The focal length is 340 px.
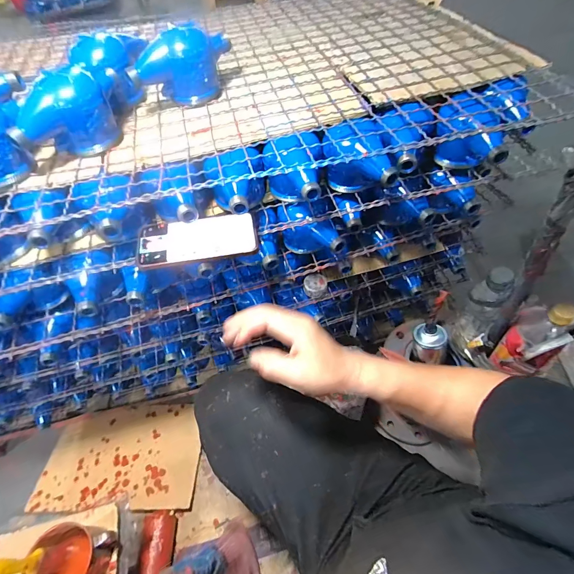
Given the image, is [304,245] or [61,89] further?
[304,245]

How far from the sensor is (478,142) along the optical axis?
1.537 feet

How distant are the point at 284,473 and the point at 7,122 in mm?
551

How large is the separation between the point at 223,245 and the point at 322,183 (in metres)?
0.193

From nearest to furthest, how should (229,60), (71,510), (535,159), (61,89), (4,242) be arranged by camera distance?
(61,89)
(4,242)
(535,159)
(229,60)
(71,510)

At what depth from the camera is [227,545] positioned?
0.386 m

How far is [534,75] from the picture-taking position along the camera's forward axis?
47.9cm

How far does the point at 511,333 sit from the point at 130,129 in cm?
65.9

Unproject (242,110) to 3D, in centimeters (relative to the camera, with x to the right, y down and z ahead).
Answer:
(-6.5, -25.7, 49.2)

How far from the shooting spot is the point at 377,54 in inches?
21.76

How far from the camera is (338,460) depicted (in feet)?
1.505

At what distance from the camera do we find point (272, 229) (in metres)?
0.493

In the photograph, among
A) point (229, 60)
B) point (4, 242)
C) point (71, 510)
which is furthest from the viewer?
point (71, 510)

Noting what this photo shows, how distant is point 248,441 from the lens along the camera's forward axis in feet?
1.479

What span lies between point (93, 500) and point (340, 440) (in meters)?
0.658

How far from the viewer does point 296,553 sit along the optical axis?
0.442 meters

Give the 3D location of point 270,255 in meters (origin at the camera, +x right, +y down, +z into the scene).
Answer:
(-0.024, -0.047, 0.500)

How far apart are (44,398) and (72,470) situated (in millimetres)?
264

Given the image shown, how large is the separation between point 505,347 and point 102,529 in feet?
2.391

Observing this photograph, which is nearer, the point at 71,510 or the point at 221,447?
the point at 221,447

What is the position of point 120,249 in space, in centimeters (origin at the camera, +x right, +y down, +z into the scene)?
(-24.3, -5.4, 49.1)

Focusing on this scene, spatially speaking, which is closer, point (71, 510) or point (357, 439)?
point (357, 439)

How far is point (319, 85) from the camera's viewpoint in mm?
516
